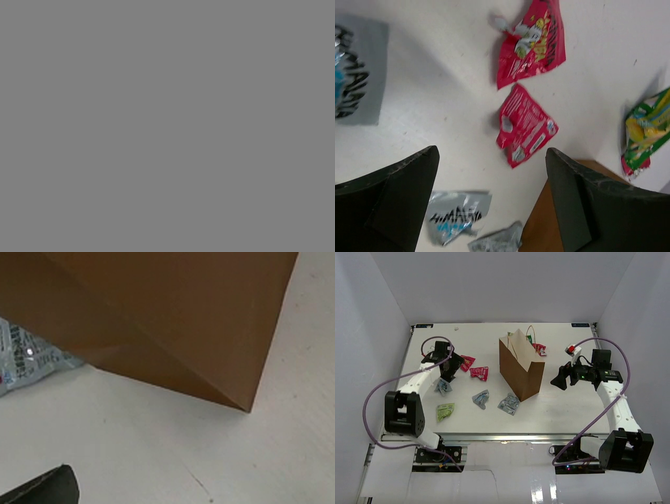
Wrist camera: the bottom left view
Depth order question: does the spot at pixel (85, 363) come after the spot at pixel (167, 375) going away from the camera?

Yes

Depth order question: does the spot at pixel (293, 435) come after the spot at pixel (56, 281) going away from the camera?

Yes

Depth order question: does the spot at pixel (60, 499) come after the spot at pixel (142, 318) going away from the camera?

No

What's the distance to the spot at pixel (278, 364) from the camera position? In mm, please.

320 mm

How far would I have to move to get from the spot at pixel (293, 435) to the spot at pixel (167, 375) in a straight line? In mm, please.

92 mm

